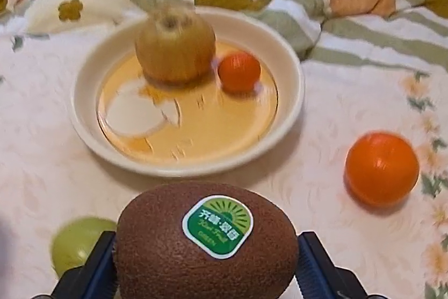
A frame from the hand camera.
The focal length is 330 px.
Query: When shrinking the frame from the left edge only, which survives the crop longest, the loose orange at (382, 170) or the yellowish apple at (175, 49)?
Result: the loose orange
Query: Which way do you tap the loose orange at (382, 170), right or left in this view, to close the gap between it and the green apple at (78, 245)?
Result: left
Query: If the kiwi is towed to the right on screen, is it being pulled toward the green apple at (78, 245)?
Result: no
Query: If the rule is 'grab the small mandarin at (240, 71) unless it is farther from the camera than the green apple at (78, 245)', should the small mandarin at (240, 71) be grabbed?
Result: no
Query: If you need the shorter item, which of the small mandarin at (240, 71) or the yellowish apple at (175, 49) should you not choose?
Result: the yellowish apple
